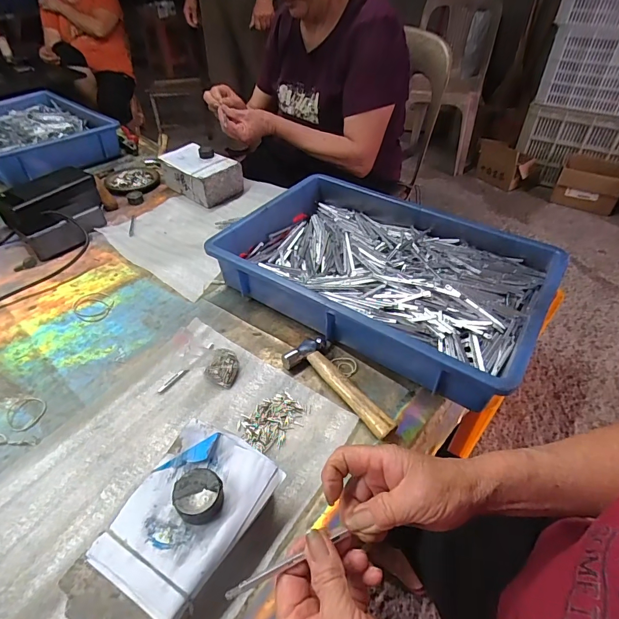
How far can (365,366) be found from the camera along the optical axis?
0.485 metres

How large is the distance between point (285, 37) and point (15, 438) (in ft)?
2.848

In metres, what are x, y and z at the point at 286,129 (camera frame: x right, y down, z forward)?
(-0.047, -0.370, 0.794)

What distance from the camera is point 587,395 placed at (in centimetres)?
101.6

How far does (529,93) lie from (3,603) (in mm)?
2668

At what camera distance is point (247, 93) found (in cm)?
184.8

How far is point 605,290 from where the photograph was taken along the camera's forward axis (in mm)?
1265

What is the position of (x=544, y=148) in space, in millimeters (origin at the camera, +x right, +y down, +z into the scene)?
(959, -655, 1573)

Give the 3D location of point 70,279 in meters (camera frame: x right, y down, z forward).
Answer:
(-0.371, -0.047, 0.599)

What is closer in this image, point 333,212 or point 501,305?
point 501,305

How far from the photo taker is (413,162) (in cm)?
194.6

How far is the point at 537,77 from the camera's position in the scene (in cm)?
200.8

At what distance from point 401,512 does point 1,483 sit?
364mm

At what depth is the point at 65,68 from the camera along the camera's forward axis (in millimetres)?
1575

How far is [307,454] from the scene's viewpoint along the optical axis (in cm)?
40.3

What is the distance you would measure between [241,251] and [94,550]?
40.9 cm

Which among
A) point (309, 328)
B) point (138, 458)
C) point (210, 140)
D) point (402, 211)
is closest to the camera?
point (138, 458)

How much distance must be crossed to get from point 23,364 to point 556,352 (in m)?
1.248

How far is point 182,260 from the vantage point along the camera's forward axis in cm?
60.9

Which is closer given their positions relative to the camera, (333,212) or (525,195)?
(333,212)

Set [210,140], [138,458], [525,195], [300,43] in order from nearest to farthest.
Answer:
[138,458], [300,43], [525,195], [210,140]

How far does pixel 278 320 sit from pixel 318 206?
26.2cm

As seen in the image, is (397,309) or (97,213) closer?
(397,309)
